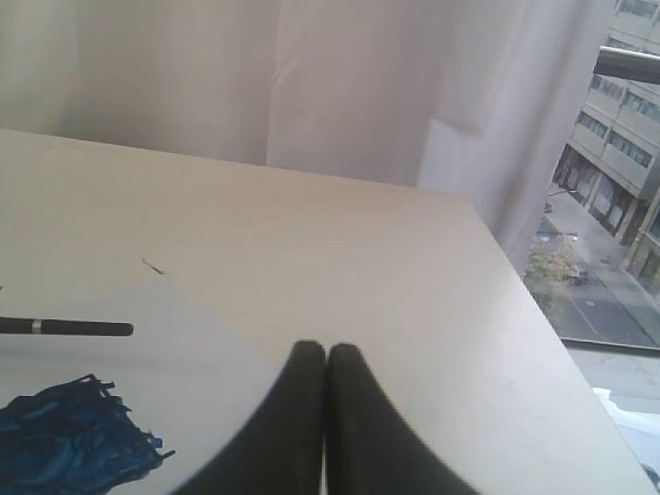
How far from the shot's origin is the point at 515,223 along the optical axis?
77.0cm

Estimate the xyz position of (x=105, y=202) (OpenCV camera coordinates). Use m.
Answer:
(-0.219, -0.044, 0.567)

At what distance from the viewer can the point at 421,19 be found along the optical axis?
65.2cm

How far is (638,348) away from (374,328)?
4.811 ft

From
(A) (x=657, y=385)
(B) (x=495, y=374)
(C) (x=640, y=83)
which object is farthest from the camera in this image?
(A) (x=657, y=385)

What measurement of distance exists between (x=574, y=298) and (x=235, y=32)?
1.551 m

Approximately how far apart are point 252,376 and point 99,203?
27.6 cm

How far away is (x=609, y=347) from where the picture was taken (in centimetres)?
164.2

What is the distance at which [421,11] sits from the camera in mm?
648

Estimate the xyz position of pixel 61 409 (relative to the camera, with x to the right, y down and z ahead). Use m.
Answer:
(-0.156, 0.094, 0.345)

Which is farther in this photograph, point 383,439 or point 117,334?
point 117,334

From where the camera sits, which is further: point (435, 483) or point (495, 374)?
point (495, 374)

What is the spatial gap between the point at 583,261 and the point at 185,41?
1.790 metres

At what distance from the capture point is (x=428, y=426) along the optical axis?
1.234ft

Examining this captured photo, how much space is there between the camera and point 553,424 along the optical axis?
395mm

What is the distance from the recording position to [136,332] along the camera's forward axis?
16.16 inches

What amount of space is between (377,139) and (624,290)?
154.6cm

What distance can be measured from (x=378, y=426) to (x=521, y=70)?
26.92 inches

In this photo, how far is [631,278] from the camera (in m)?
2.022

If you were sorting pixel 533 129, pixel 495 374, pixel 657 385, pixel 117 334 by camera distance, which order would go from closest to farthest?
pixel 117 334 < pixel 495 374 < pixel 533 129 < pixel 657 385

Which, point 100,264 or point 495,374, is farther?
point 100,264

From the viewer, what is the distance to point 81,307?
426 millimetres

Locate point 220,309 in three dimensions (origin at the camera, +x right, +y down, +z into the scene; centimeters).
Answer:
(-8.4, 4.7, 44.8)
